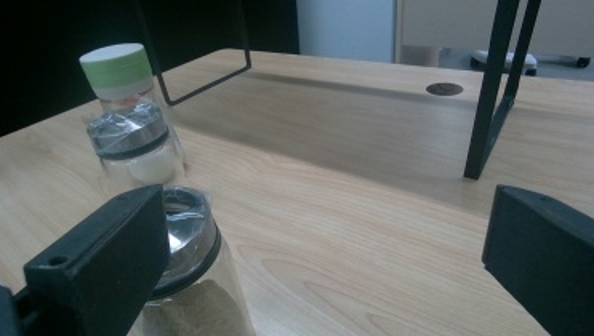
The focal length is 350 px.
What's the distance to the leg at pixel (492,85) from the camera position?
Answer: Close to 34.1 cm.
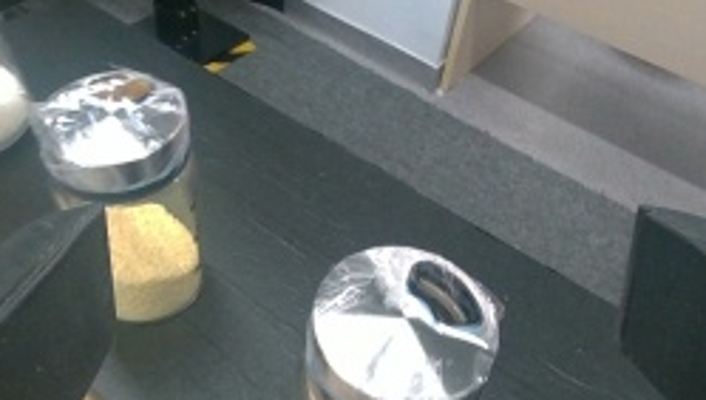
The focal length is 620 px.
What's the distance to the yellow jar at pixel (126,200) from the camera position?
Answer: Close to 24.8 cm.
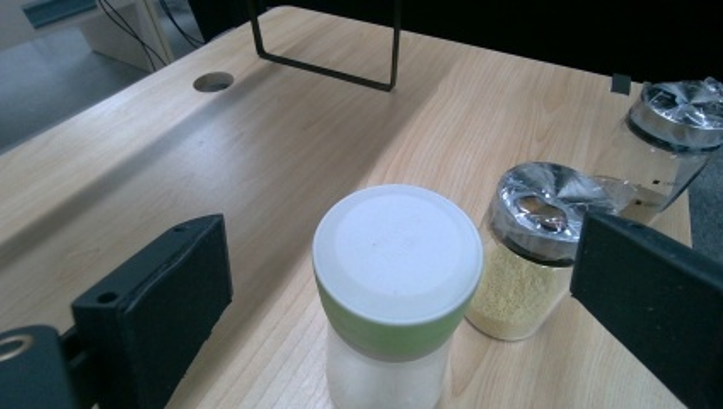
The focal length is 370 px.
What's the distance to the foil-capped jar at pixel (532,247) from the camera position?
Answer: Close to 23.3 cm.
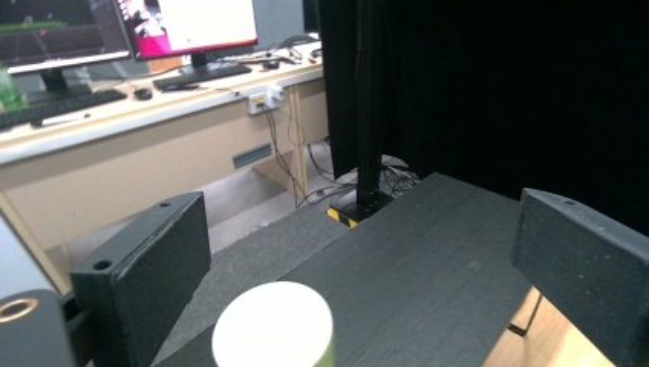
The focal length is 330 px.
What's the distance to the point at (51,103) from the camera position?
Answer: Close to 136.7 cm.
